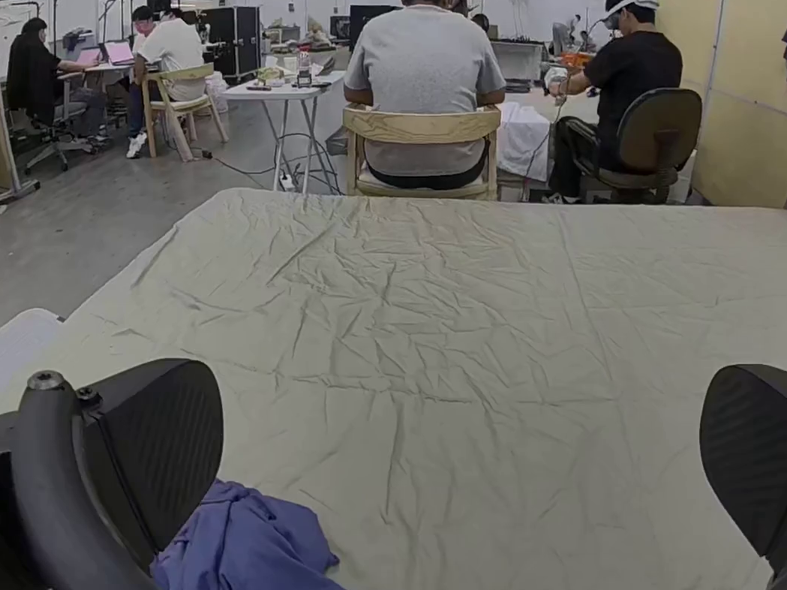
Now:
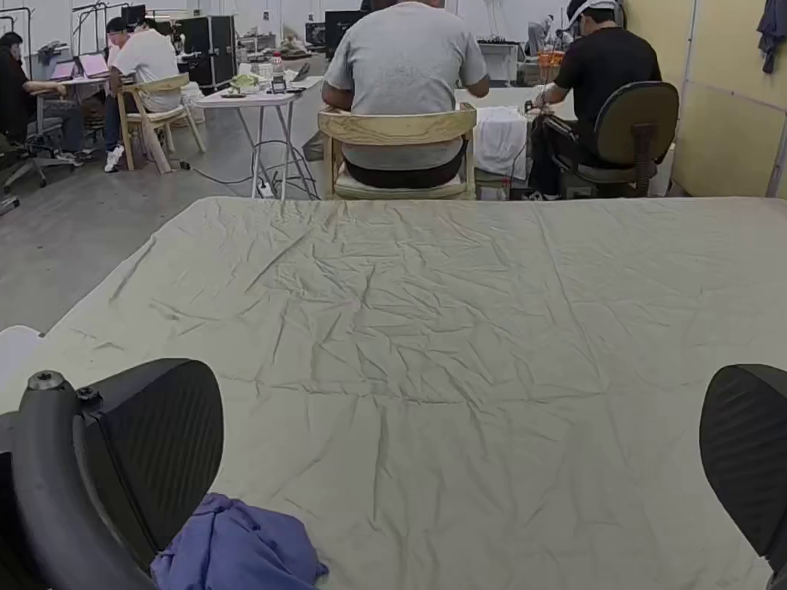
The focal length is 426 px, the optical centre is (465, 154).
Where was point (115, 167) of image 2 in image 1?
[137, 154]
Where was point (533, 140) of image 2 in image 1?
[556, 142]
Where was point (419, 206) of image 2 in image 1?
[441, 205]
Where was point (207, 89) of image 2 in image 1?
[231, 80]
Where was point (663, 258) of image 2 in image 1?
[680, 267]
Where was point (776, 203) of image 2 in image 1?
out of view
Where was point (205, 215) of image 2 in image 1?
[228, 206]
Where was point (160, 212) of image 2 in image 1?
[181, 199]
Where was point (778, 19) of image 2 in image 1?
out of view
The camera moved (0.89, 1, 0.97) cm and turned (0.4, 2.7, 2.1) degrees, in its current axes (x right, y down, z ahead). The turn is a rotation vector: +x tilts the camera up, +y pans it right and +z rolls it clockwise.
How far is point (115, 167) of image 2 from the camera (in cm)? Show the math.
Same point in image 1: (137, 154)
Lens distortion: too large to triangulate
Depth ≈ 266.7 cm
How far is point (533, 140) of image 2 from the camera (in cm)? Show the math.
Same point in image 1: (556, 142)
Lens distortion: small
Corrected for the turn = (556, 142) rotated by (-0.4, -2.7, -2.1) degrees = (535, 142)
Parallax in x = 535 - 533 = 2 px, too small to triangulate
Depth ≈ 220.8 cm
